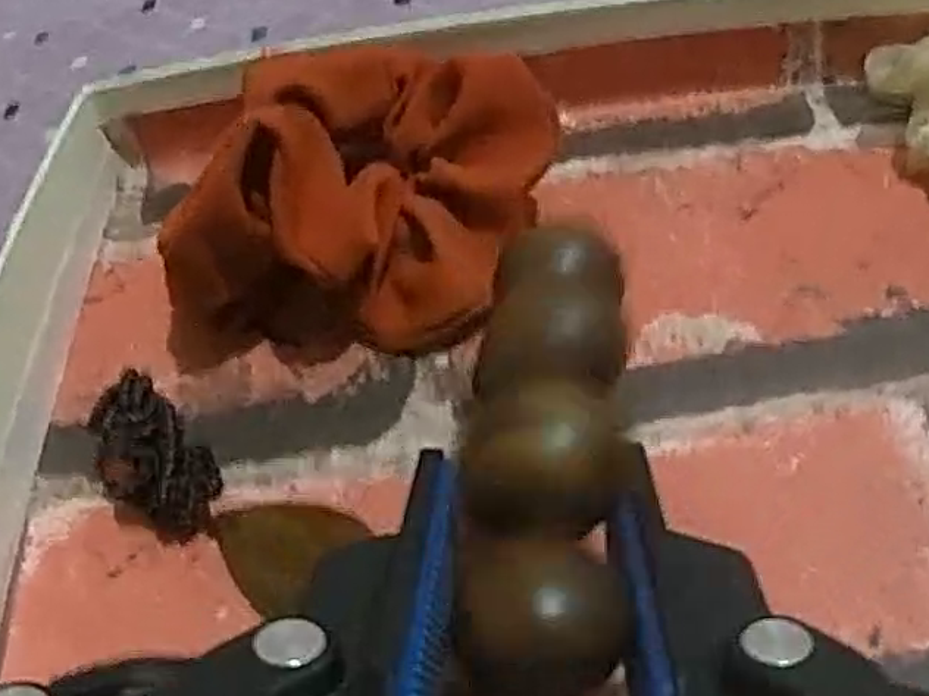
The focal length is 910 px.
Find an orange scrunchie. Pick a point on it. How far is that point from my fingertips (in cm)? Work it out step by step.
Where the fingertips would meet: pixel (519, 471), depth ≈ 13.1 cm
Orange scrunchie: pixel (368, 182), depth ≈ 19.5 cm
Forward = object depth − fingertip depth = 19.5 − 13.1 = 6.4 cm
Right of the fingertips ≈ -3.3 cm
Down from the fingertips ≈ -4.6 cm
Straight-line distance = √(forward² + right² + down²) = √(6.4² + (-3.3)² + (-4.6)²) = 8.5 cm
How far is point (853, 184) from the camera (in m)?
0.22
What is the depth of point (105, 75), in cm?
31.7
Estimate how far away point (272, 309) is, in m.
0.20
